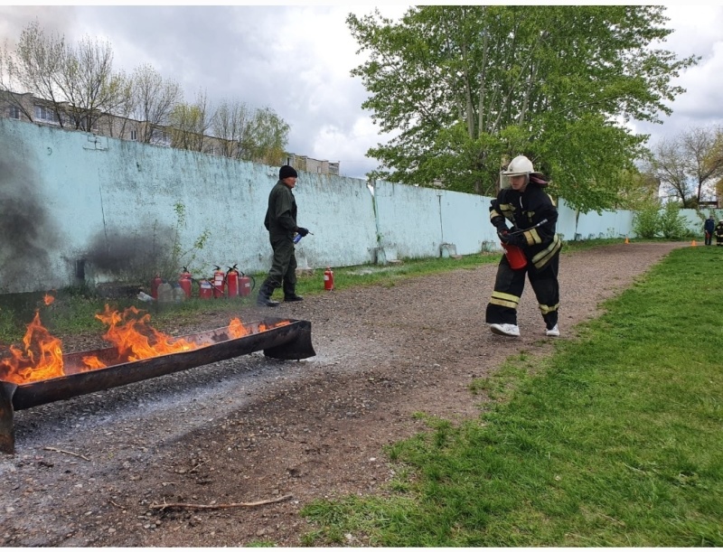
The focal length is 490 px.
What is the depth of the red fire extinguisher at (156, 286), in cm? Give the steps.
Opposite edges: (159, 273), (152, 297)
True size ≈ 38.1 cm
Size in pixels = √((159 − 152)² + (297 − 273)²) = 25 px
Depth = focal length × true size ÷ size in pixels = 490 × 38.1 ÷ 25 = 746.8 cm
